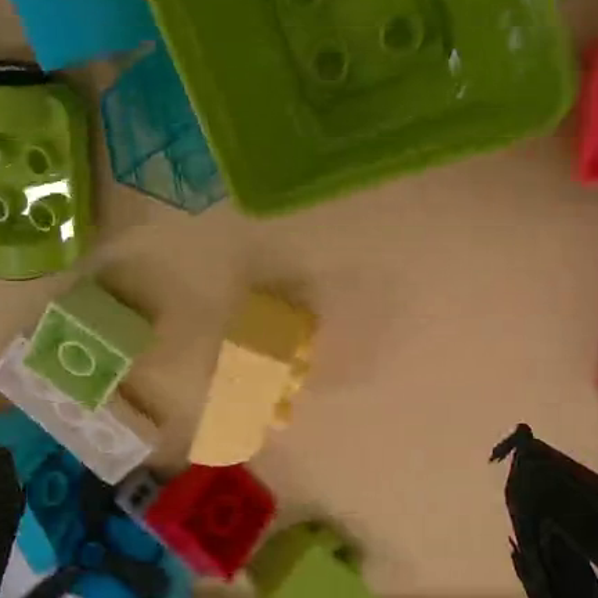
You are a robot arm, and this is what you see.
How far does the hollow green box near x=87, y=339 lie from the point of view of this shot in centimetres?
17.6 centimeters
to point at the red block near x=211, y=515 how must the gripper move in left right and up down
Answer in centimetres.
Left by 1.9 centimeters; down by 9.2 centimeters
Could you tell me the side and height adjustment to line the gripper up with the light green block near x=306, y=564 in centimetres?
Right by 1.6 centimeters; down by 10.8 centimeters
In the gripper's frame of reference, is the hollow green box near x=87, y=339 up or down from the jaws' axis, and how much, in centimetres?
Down by 2.4 centimeters
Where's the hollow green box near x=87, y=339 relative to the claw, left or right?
Left
